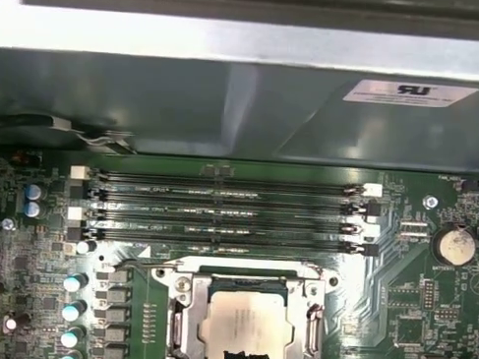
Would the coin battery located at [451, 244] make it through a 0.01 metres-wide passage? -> No
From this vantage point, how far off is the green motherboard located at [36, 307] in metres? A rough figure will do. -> 0.21 metres
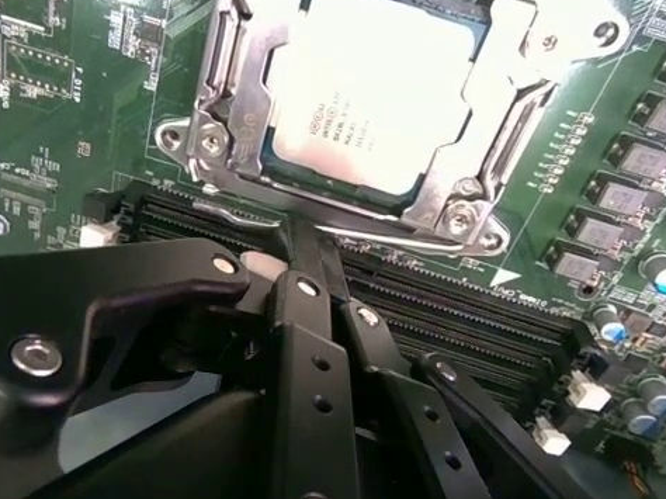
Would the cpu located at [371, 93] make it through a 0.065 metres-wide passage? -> Yes
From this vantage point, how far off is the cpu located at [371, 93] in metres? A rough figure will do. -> 0.14 metres
